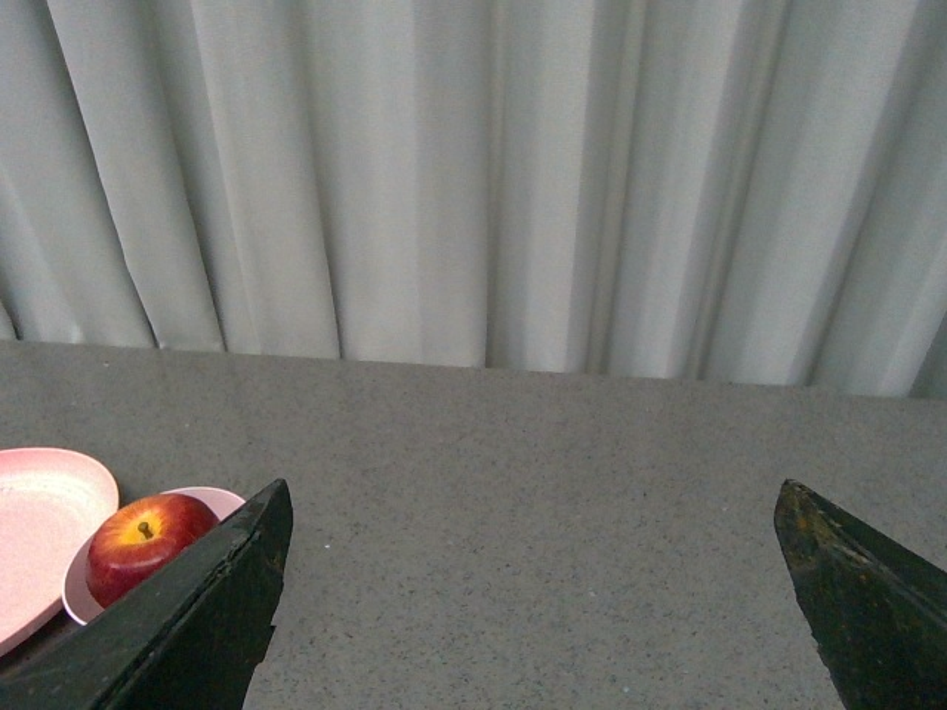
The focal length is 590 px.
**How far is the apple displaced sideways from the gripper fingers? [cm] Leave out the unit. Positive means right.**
-20.6

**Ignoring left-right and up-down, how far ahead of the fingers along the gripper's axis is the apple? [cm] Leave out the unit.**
18.6

